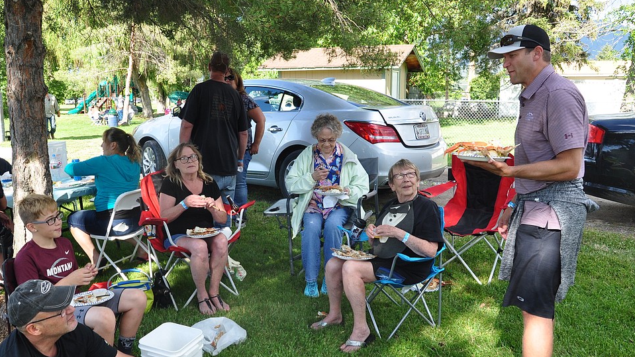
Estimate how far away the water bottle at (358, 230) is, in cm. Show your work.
Opposite edges: (355, 218), (357, 243)
Physical size ≈ 20.8 cm
Apparent size = √((357 − 355)² + (243 − 218)²) = 25 px
Focal length ≈ 520 px
Distance = focal length × physical size / apparent size = 520 × 20.8 / 25 = 432.6 cm
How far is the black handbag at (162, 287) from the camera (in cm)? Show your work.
Opposite edges: (158, 269), (164, 308)
Physical size ≈ 31.4 cm
Apparent size = √((164 − 158)² + (308 − 269)²) = 39 px
Distance = focal length × physical size / apparent size = 520 × 31.4 / 39 = 418.7 cm
